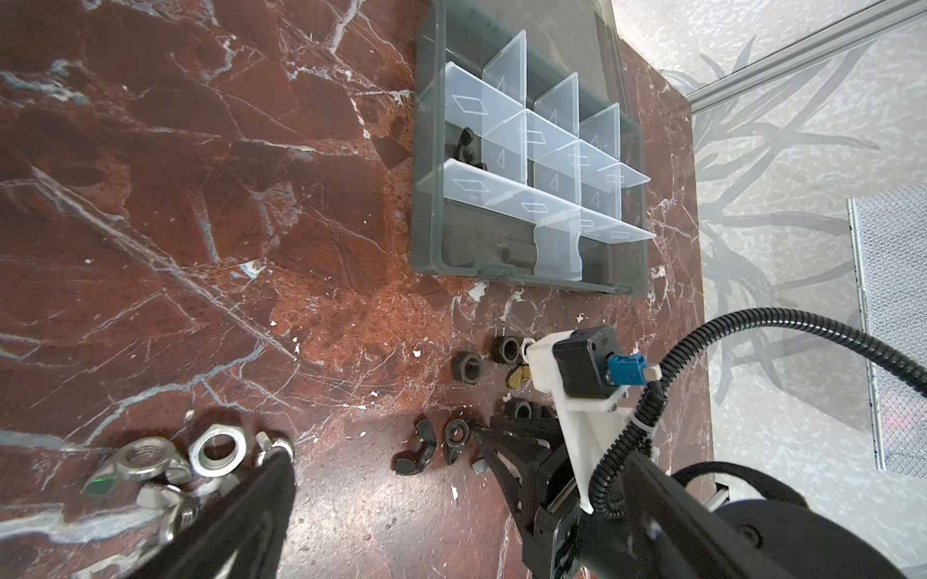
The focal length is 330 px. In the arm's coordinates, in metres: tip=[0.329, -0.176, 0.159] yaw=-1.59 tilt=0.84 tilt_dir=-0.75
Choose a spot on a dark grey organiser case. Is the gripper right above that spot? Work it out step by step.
Dark grey organiser case: pixel (427, 201)
Spot straight below the gripper: (321, 396)
Gap right in the picture ~ 0.056 m
Gap up in the picture ~ 0.124 m
Picture right, in the arm's axes = (cos(yaw), sin(yaw)) = (cos(-1.59), sin(-1.59)) = (-0.019, -1.000)
Picture up, in the arm's axes = (-sin(yaw), cos(yaw)) = (1.000, -0.019)
Move = gap right * picture right + gap up * picture up = 0.056 * (-0.019, -1.000) + 0.124 * (1.000, -0.019) = (0.123, -0.058) m
Goal = tip + move = (0.329, -0.176) + (0.123, -0.058) = (0.452, -0.234) m
Length of the move = sqrt(0.123**2 + (-0.058)**2) = 0.136 m
Lined up (within 0.02 m)? 0.136 >= 0.02, so no
